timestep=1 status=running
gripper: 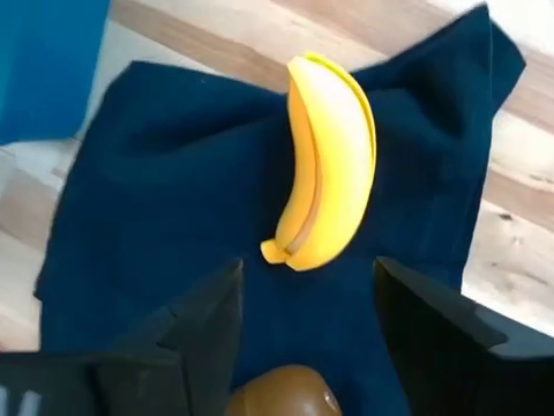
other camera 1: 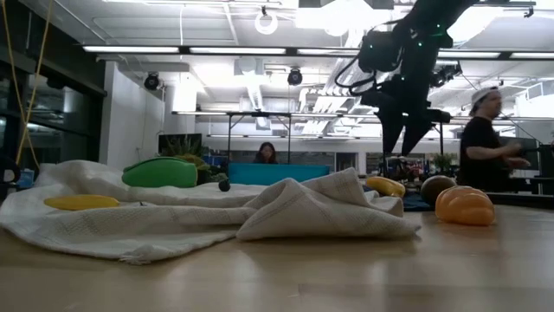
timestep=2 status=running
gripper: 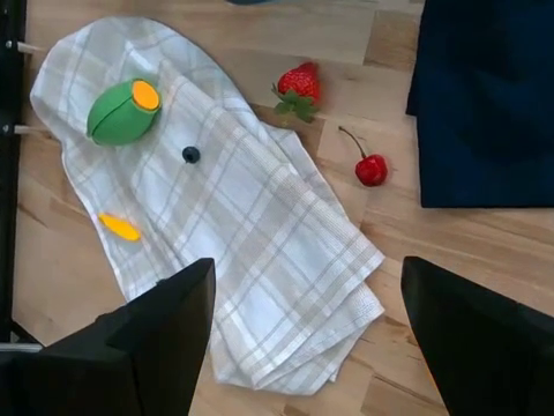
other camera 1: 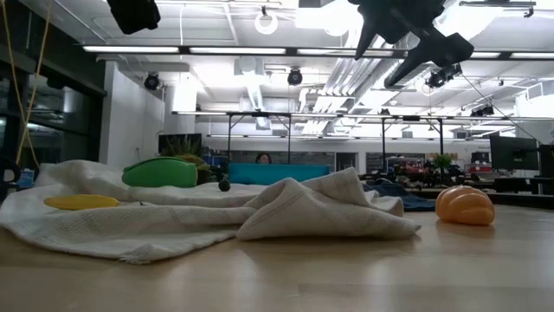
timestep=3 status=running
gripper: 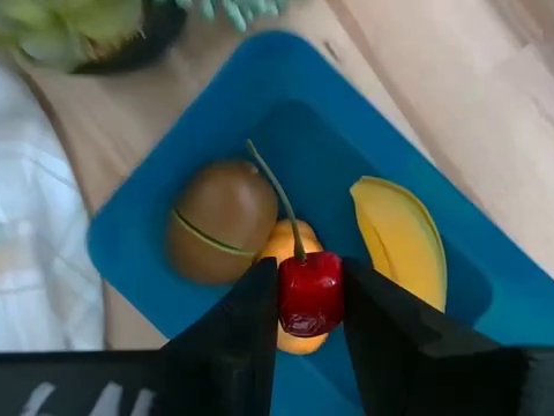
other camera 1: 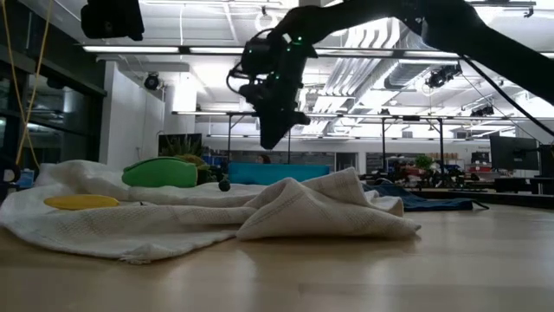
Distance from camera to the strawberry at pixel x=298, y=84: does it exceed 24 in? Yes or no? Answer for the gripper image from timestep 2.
no
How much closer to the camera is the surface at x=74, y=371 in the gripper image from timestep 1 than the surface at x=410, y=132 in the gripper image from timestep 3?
6.5 in
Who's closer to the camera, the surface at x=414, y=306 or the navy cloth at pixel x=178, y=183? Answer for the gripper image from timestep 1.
the surface at x=414, y=306
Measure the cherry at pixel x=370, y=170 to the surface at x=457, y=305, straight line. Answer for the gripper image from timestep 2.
about 7.7 in
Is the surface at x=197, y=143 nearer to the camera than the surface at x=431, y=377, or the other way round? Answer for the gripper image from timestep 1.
the surface at x=431, y=377
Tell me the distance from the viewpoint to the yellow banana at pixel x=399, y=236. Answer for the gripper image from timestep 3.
about 7.0 in
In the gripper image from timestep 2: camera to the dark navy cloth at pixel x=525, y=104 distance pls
about 8.7 in
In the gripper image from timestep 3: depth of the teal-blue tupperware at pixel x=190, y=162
about 7.1 in
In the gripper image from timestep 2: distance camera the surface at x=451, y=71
about 9.4 in
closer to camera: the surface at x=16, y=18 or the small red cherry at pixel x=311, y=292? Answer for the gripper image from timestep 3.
the small red cherry at pixel x=311, y=292
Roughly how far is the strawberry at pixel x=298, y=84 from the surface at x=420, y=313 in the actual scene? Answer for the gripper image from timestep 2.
about 8.4 in
